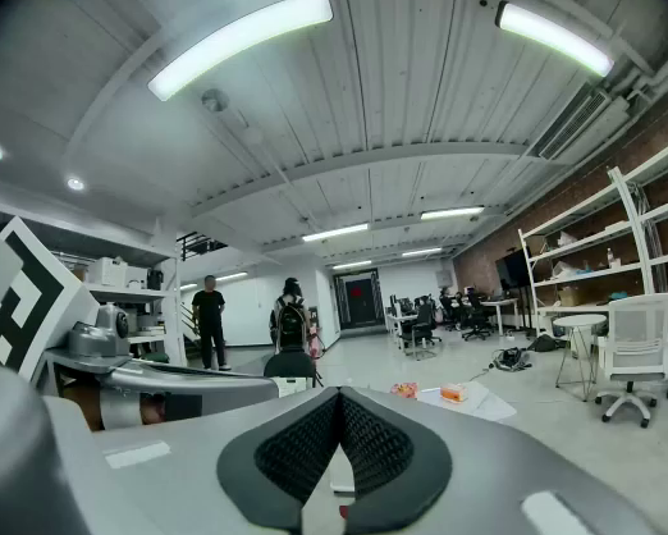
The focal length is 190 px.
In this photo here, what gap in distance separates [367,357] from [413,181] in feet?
11.276

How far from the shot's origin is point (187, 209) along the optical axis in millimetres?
2499

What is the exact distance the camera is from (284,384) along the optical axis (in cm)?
121.9

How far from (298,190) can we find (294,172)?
0.537m

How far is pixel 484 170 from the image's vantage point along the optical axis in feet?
8.193

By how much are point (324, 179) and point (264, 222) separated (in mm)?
1487

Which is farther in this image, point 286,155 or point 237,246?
point 237,246

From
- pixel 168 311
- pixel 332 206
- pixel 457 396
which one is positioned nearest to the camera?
pixel 457 396

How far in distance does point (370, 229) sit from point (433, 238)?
2324mm

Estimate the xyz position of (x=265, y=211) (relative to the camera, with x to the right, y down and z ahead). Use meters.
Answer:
(-1.173, -0.971, 3.225)

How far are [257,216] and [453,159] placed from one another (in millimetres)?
3241

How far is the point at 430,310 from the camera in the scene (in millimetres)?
3250

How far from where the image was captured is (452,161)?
2393 millimetres

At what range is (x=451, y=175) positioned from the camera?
2.697 metres

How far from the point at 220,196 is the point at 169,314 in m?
1.696

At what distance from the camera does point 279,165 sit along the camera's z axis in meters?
2.278

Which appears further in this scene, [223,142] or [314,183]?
[314,183]

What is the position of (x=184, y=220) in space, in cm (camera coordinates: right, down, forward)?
(-216.3, -73.0, 243.7)

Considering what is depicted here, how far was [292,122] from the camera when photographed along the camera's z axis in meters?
1.734

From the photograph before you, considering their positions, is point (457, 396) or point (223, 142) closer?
point (457, 396)

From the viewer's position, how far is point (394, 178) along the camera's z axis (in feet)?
9.136

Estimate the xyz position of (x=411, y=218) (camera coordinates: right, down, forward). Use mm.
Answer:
(1639, -1079, 3944)

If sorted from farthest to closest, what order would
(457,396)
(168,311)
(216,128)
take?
(168,311)
(216,128)
(457,396)
